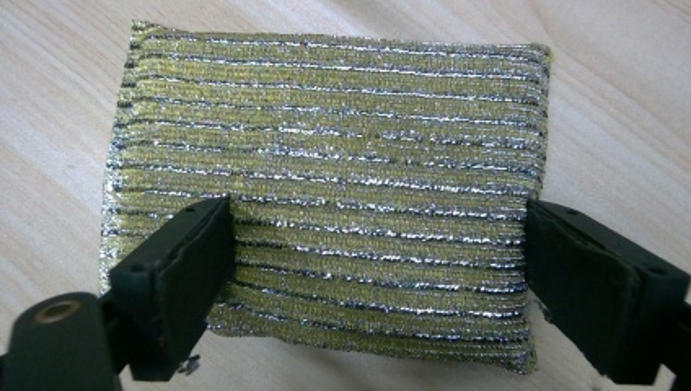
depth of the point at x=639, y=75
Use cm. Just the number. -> 10.8
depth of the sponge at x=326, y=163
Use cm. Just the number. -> 9.3
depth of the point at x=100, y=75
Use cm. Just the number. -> 11.9
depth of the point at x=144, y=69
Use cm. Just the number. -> 11.3
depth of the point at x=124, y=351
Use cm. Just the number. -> 6.0
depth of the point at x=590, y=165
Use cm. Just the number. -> 10.7
